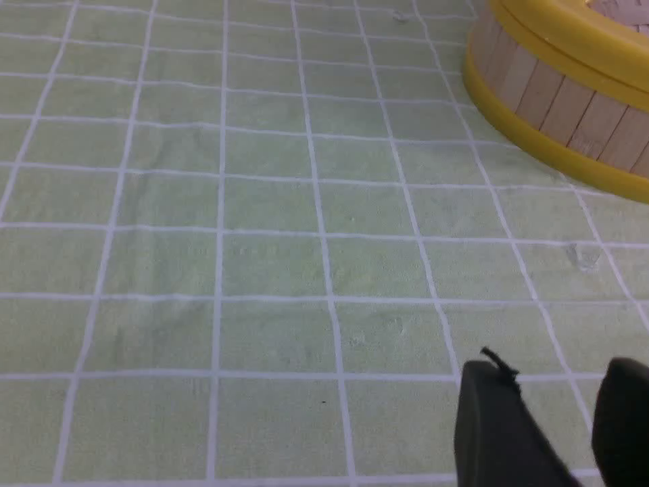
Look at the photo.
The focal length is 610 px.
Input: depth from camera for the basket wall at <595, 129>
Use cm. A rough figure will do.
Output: roughly 33 centimeters
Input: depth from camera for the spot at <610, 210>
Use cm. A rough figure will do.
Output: roughly 34 centimeters
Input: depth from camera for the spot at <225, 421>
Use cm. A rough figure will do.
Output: roughly 22 centimeters
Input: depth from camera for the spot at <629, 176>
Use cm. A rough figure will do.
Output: roughly 34 centimeters
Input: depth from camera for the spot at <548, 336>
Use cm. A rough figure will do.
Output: roughly 27 centimeters
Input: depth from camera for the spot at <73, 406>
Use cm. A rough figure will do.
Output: roughly 21 centimeters
